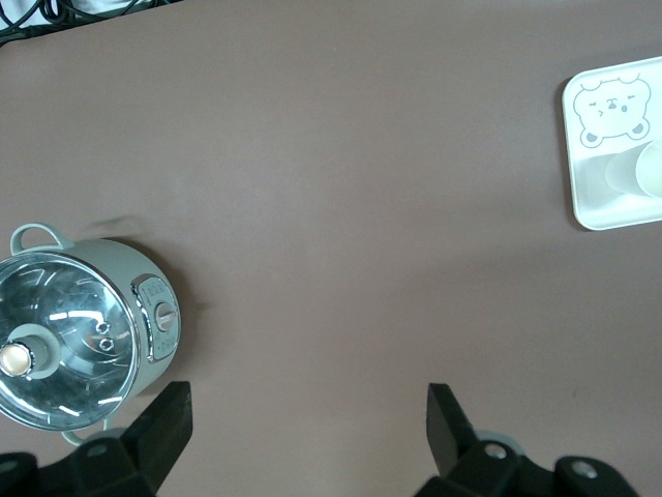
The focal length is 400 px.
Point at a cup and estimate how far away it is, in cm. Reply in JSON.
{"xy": [633, 173], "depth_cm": 53.1}
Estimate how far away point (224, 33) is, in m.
0.58
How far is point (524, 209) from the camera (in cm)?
58.3
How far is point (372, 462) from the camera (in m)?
0.65
